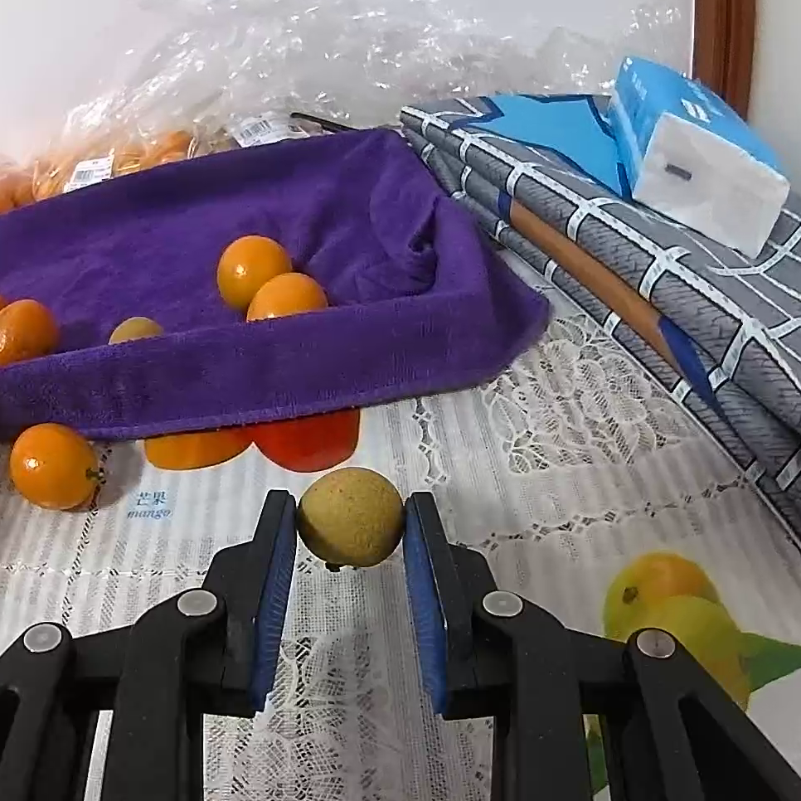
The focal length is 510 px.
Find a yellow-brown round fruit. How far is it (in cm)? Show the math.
Pixel: (351, 517)
Endpoints: (347, 468), (353, 567)
Apparent size = sqrt((353 - 347)^2 + (567 - 468)^2) = 99 px
True size ≈ 2.3 cm
Distance = focal length * true size / apparent size = 510 * 2.3 / 99 = 11.8 cm
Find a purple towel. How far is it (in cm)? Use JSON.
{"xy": [175, 226], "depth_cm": 31.3}
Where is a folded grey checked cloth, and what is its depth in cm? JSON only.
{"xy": [755, 326], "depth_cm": 12.8}
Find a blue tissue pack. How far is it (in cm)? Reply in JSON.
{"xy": [697, 152], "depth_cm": 19.3}
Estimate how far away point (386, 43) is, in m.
0.38
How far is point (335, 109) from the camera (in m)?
0.36
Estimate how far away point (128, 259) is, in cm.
28.9
